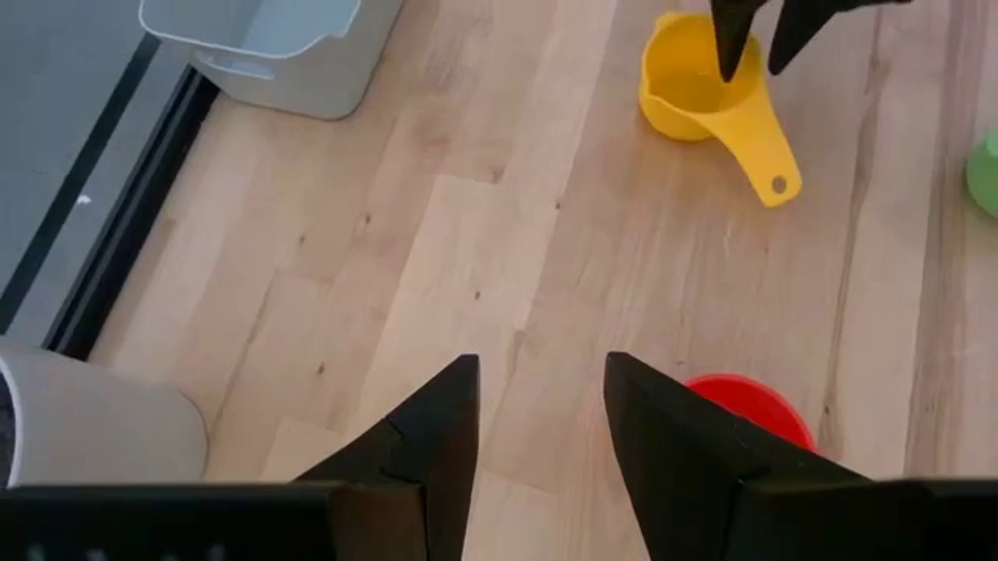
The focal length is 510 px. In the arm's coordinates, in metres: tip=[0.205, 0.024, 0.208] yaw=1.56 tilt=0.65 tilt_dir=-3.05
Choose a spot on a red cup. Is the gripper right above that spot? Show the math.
Red cup: pixel (733, 390)
Where the gripper would land: (548, 418)
Error right in the image ≈ 0.108 m
Error up in the image ≈ 0.013 m
Image right, in the arm's axes = (cos(yaw), sin(yaw)) = (cos(1.56), sin(1.56)) = (0.011, 1.000)
Image up, in the arm's axes = (-sin(yaw), cos(yaw)) = (-1.000, 0.011)
Move = error right × image right + error up × image up = 0.108 × (0.011, 1.000) + 0.013 × (-1.000, 0.011) = (-0.012, 0.108) m
Goal = tip + move = (0.205, 0.024) + (-0.012, 0.108) = (0.193, 0.132) m
Length of the move = √((-0.012)² + 0.108²) = 0.109 m
Lined up (within 0.02 m)? 0.109 ≥ 0.02, so no
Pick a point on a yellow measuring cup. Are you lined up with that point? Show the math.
Yellow measuring cup: pixel (729, 119)
Where the gripper would land: (548, 418)
Error right in the image ≈ 0.115 m
Error up in the image ≈ 0.173 m
Image right, in the arm's axes = (cos(yaw), sin(yaw)) = (cos(1.56), sin(1.56)) = (0.011, 1.000)
Image up, in the arm's axes = (-sin(yaw), cos(yaw)) = (-1.000, 0.011)
Move = error right × image right + error up × image up = 0.115 × (0.011, 1.000) + 0.173 × (-1.000, 0.011) = (-0.172, 0.117) m
Goal = tip + move = (0.205, 0.024) + (-0.172, 0.117) = (0.033, 0.141) m
Length of the move = √((-0.172)² + 0.117²) = 0.208 m
Lined up (within 0.02 m)? 0.208 ≥ 0.02, so no
